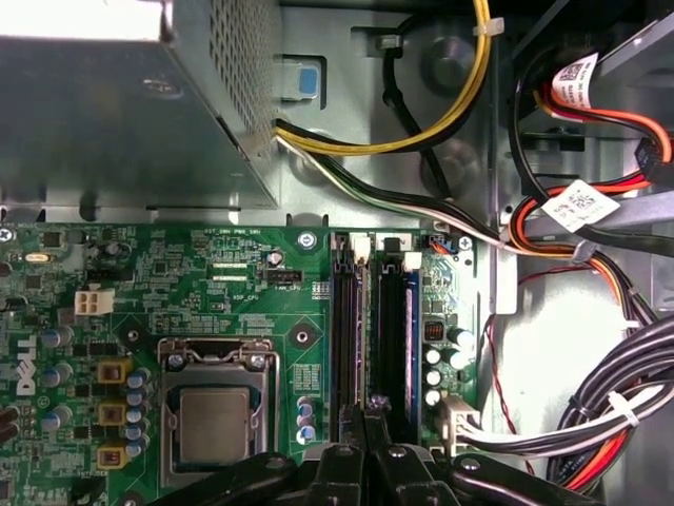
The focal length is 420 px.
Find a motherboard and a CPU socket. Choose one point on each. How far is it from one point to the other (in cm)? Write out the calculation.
Motherboard: at (172, 352), depth ~ 18.3 cm
CPU socket: at (221, 384), depth ~ 18.2 cm
Offset in the image plane ~ 2.6 cm
Depth offset = 18.3 - 18.2 = 0.1 cm
Straight-line distance = sqrt(offset in the image plane**2 + depth offset**2) = sqrt(2.6**2 + 0.1**2) = 2.6 cm
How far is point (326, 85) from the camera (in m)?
0.203
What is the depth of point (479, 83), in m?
0.138
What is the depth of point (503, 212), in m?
0.201
